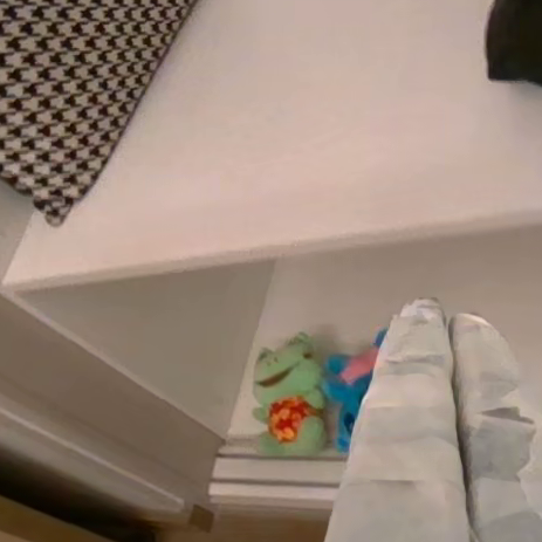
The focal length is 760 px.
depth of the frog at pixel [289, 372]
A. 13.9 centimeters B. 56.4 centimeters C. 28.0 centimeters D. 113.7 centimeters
D.
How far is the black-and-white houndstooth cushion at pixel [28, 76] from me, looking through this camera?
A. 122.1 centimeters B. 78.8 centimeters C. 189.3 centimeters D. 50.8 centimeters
B.
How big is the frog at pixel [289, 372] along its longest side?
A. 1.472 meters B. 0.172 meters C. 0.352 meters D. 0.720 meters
B.
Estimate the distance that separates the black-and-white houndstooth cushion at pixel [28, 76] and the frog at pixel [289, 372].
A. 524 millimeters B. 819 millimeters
A.
